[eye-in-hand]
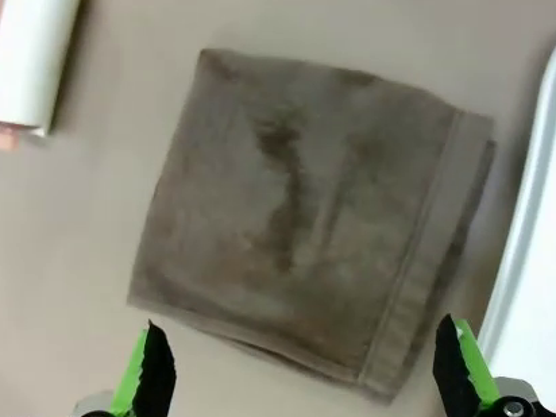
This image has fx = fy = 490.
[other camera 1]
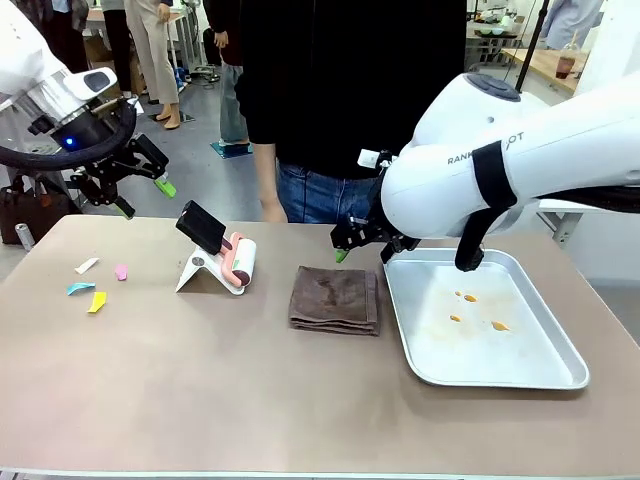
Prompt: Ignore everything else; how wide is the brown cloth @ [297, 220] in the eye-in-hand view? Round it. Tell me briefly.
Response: About 17 centimetres.

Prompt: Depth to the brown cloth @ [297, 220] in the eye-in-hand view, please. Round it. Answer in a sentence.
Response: I'd estimate 26 centimetres.

